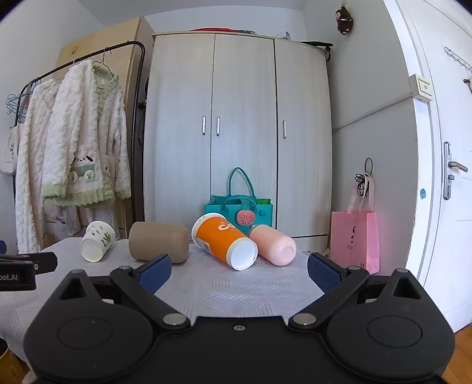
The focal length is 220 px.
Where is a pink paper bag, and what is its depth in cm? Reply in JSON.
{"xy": [354, 241], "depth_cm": 85.3}
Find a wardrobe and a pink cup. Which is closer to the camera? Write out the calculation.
Wardrobe: at (239, 133), depth: about 108.9 cm
Pink cup: at (273, 244), depth: about 39.5 cm
Depths: 39.5 < 108.9
Closer to the camera: pink cup
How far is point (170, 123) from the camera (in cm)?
103.0
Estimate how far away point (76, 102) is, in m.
0.60
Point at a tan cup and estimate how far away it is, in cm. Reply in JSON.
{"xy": [159, 241], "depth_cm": 37.3}
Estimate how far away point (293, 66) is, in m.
1.07
